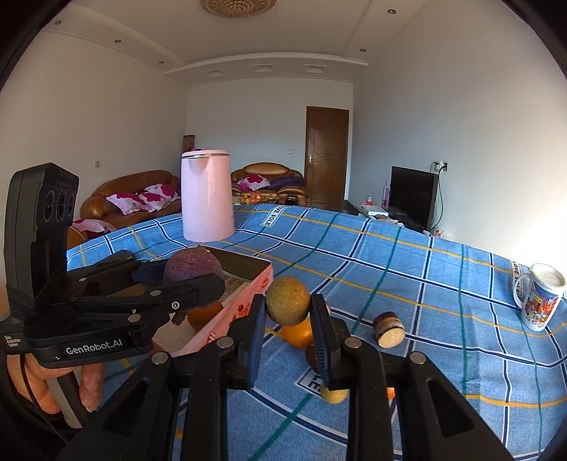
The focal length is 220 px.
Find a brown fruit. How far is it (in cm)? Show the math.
Pixel: (286, 295)
Edges: (288, 276), (288, 325)
Span in pixels = 325 - 276 = 49 px
Real span ≈ 2.6 cm
Depth = focal length * real span / span in pixels = 220 * 2.6 / 49 = 11.7 cm
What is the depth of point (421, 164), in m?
1.642
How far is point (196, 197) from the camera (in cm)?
46.2
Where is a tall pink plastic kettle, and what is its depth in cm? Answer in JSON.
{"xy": [205, 170], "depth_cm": 44.1}
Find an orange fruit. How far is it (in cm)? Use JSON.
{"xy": [298, 335], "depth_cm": 21.3}
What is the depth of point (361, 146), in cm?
343.8
